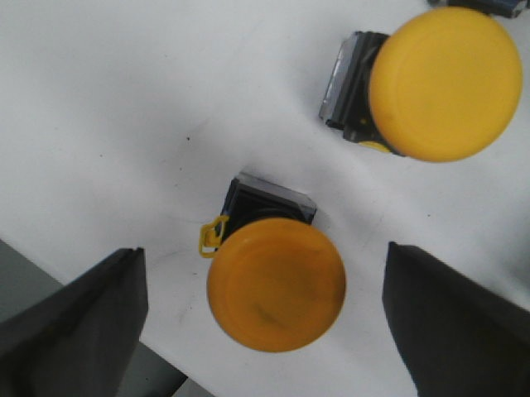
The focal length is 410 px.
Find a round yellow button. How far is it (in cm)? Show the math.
Position in the image: (277, 277)
Edges: (208, 284), (344, 284)
Size in pixels = 344 - 208 = 136 px
Real size ~ 3.7 cm
Distance from the camera = focal length * real size / size in pixels = 410 * 3.7 / 136 = 11.2 cm
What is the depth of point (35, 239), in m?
0.177
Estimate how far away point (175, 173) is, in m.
0.176
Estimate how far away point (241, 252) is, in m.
0.107
